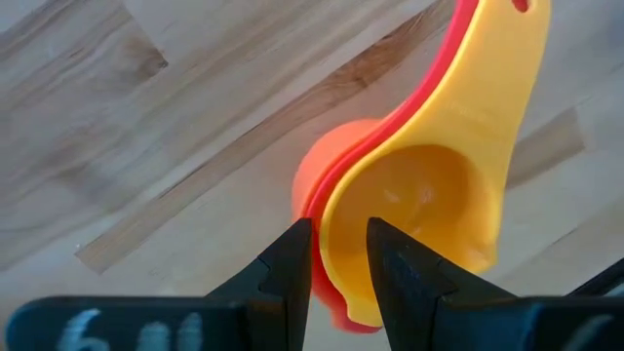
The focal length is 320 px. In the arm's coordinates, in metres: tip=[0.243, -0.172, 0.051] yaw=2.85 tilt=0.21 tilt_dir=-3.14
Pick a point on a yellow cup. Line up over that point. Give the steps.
Yellow cup: pixel (428, 195)
Spot straight below the gripper: (340, 229)
Error right in the image: about 0.044 m
Error up in the image: about 0.004 m
Image right, in the arm's axes = (cos(yaw), sin(yaw)) = (cos(2.85), sin(2.85)) = (-0.958, 0.287)
Image up, in the arm's axes = (-sin(yaw), cos(yaw)) = (-0.287, -0.958)
Move = error right * image right + error up * image up = 0.044 * (-0.958, 0.287) + 0.004 * (-0.287, -0.958) = (-0.043, 0.009) m
New position = tip + move = (0.243, -0.172) + (-0.043, 0.009) = (0.200, -0.163) m
Distance to move = sqrt((-0.043)^2 + 0.009^2) = 0.044 m
Lined up to begin with (within 0.02 m)? 0.044 >= 0.02, so no
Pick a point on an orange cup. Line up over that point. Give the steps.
Orange cup: pixel (322, 175)
Spot straight below the gripper: (340, 229)
Error right in the image: about -0.005 m
Error up in the image: about 0.018 m
Image right, in the arm's axes = (cos(yaw), sin(yaw)) = (cos(2.85), sin(2.85)) = (-0.958, 0.287)
Image up, in the arm's axes = (-sin(yaw), cos(yaw)) = (-0.287, -0.958)
Move = error right * image right + error up * image up = -0.005 * (-0.958, 0.287) + 0.018 * (-0.287, -0.958) = (0.000, -0.019) m
New position = tip + move = (0.243, -0.172) + (0.000, -0.019) = (0.243, -0.191) m
Distance to move = sqrt(0.000^2 + (-0.019)^2) = 0.019 m
Lined up to begin with (within 0.02 m)? 0.019 < 0.02, so yes
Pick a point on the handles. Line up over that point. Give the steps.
Handles: pixel (497, 73)
Spot straight below the gripper: (340, 229)
Error right in the image: about 0.051 m
Error up in the image: about 0.053 m
Image right, in the arm's axes = (cos(yaw), sin(yaw)) = (cos(2.85), sin(2.85)) = (-0.958, 0.287)
Image up, in the arm's axes = (-sin(yaw), cos(yaw)) = (-0.287, -0.958)
Move = error right * image right + error up * image up = 0.051 * (-0.958, 0.287) + 0.053 * (-0.287, -0.958) = (-0.064, -0.036) m
New position = tip + move = (0.243, -0.172) + (-0.064, -0.036) = (0.179, -0.208) m
Distance to move = sqrt((-0.064)^2 + (-0.036)^2) = 0.073 m
Lined up to begin with (within 0.02 m)? 0.073 >= 0.02, so no
